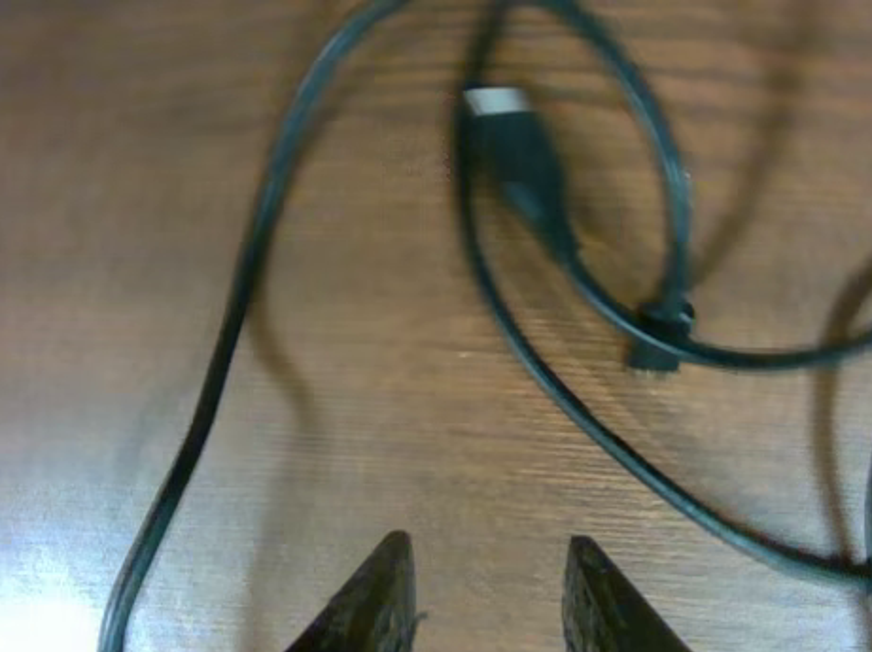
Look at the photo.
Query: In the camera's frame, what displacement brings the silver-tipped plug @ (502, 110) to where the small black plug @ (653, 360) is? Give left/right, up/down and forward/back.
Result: 4.3 centimeters right, 7.2 centimeters down, 0.1 centimeters forward
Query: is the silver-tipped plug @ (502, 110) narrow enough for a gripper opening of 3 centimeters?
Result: Yes
